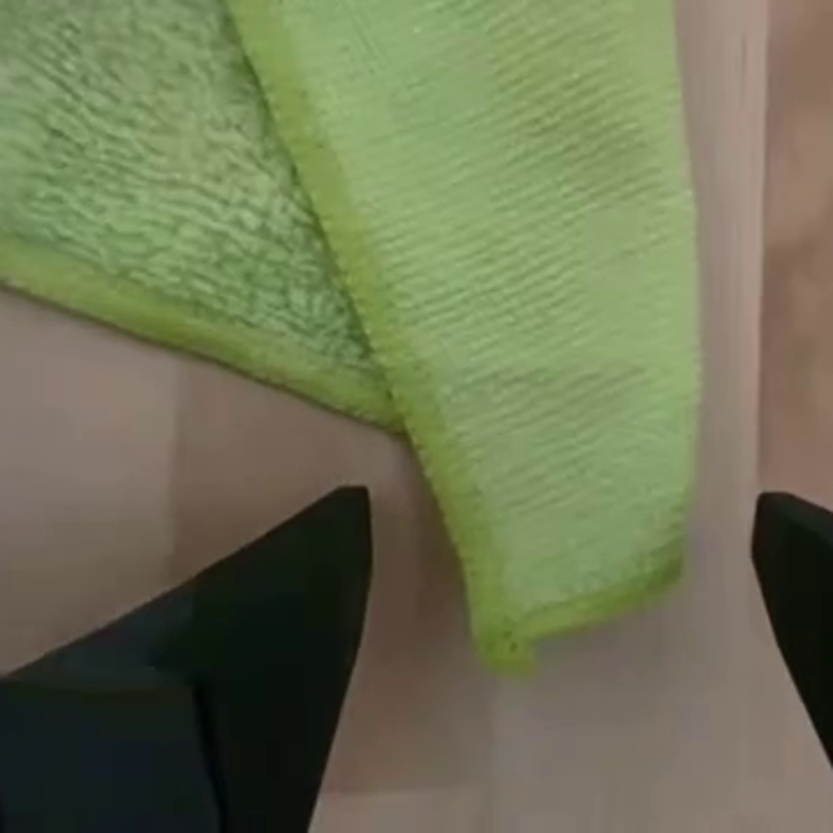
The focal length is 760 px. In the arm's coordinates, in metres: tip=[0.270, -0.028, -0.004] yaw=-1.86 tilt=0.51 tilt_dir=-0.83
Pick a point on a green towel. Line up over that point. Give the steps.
Green towel: pixel (535, 394)
Spot straight below the gripper: (557, 544)
Gap right in the image ≈ -0.003 m
Gap up in the image ≈ 0.022 m
Image right, in the arm's axes = (cos(yaw), sin(yaw)) = (cos(-1.86), sin(-1.86)) = (-0.285, -0.958)
Image up, in the arm's axes = (-sin(yaw), cos(yaw)) = (0.958, -0.285)
Move = gap right * image right + gap up * image up = -0.003 * (-0.285, -0.958) + 0.022 * (0.958, -0.285) = (0.022, -0.003) m
Target = tip + move = (0.270, -0.028) + (0.022, -0.003) = (0.292, -0.031) m
Length of the move = sqrt(0.022^2 + (-0.003)^2) = 0.022 m
Lined up already (within 0.02 m)? 0.022 >= 0.02, so no
